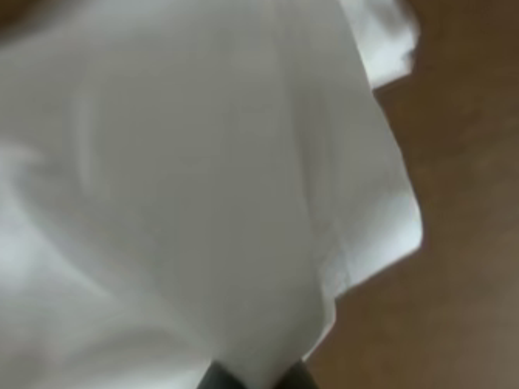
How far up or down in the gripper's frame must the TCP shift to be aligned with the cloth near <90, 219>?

0.040 meters down

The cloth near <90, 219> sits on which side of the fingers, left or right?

left

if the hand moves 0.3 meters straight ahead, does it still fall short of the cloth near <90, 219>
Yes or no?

No

